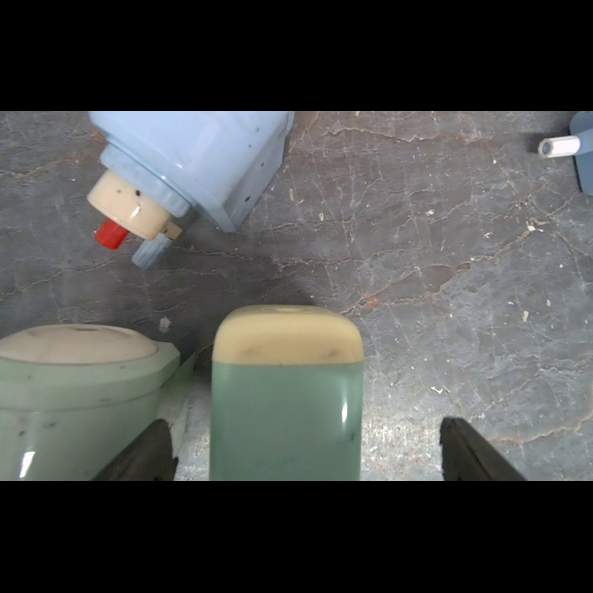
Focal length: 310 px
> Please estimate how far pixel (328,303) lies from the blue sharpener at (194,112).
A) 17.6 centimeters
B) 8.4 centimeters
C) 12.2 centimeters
C) 12.2 centimeters
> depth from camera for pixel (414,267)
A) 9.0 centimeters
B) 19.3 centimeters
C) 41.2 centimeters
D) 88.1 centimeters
B) 19.3 centimeters
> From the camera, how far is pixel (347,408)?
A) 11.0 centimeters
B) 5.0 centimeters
A) 11.0 centimeters
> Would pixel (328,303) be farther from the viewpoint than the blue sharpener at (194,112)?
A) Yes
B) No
A) Yes
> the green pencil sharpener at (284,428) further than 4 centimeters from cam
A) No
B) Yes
B) Yes
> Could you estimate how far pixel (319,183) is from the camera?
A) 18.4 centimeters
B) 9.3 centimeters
A) 18.4 centimeters
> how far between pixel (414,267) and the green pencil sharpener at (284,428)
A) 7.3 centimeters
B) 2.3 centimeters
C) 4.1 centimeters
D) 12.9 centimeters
D) 12.9 centimeters
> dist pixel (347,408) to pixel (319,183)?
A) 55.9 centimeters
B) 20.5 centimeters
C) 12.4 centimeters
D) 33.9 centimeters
C) 12.4 centimeters
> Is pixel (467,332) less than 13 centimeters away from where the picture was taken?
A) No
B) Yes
A) No
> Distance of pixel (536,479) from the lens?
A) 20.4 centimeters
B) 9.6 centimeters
A) 20.4 centimeters
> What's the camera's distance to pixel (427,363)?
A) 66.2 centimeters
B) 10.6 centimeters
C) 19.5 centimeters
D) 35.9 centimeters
C) 19.5 centimeters
